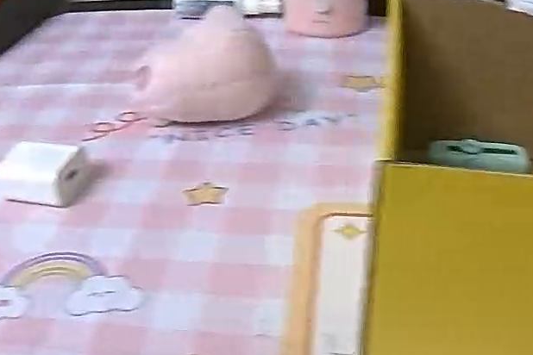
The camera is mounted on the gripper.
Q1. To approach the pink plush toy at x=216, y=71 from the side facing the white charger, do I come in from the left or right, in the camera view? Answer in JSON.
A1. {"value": "left"}

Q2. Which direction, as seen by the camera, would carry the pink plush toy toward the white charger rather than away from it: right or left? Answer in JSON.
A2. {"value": "left"}

